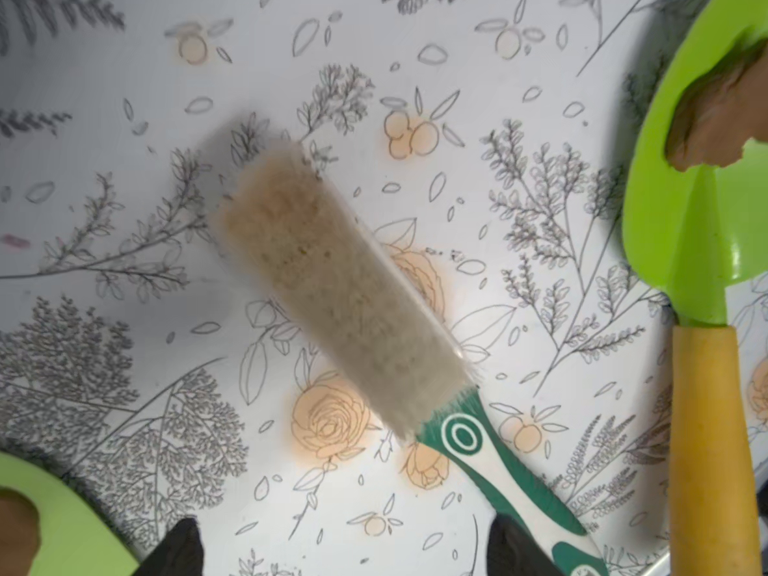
**How far is the brush at column 337, row 291 beyond where the jaws currently end, along the gripper axis?**
3.8 cm

**In the end effector's frame, where vertically is the brush at column 337, row 291 compared with the gripper's line of pointing?**
up: 3.6 cm

